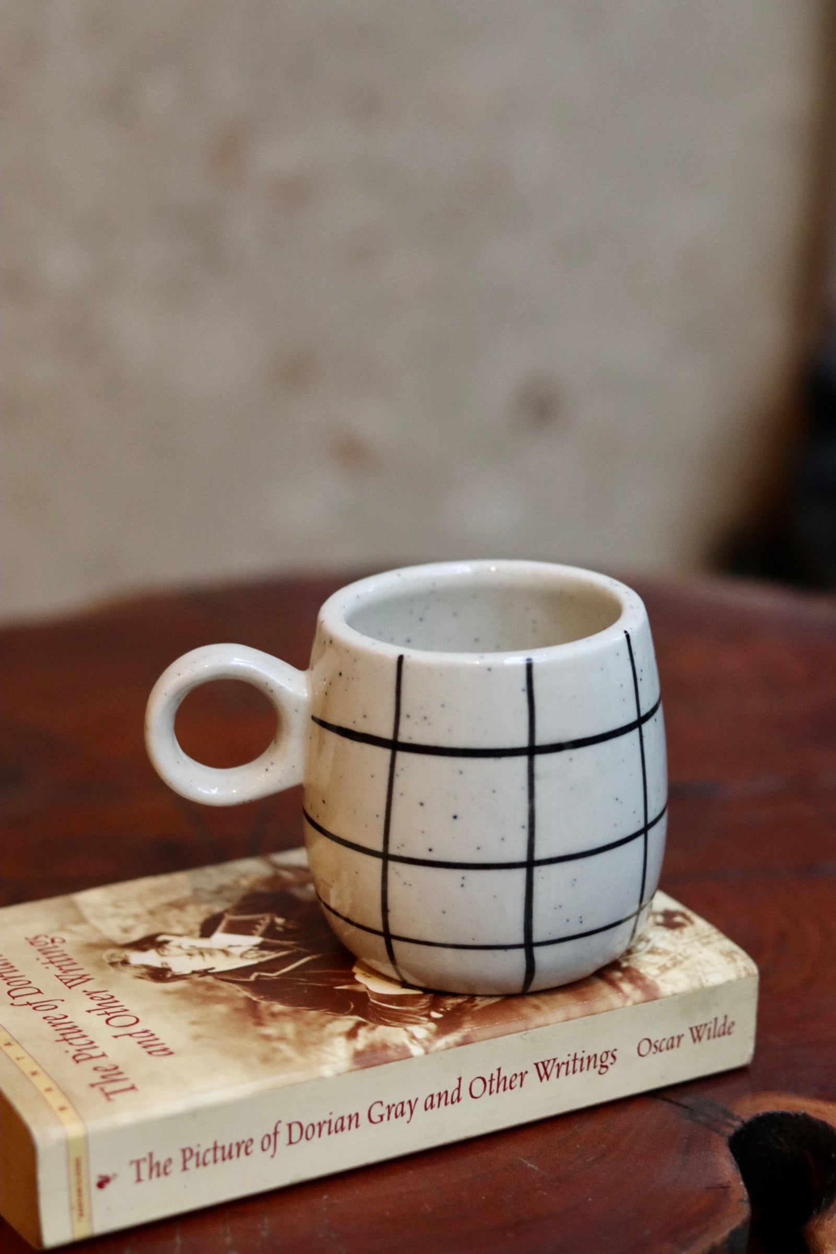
The range from the camera to the spot at pixel (769,945) is 0.56 metres.
The range from the camera to the spot at pixel (576,1053) is 0.48 metres.
The range from the camera to the mug handle at (262,766) is 0.50 metres.
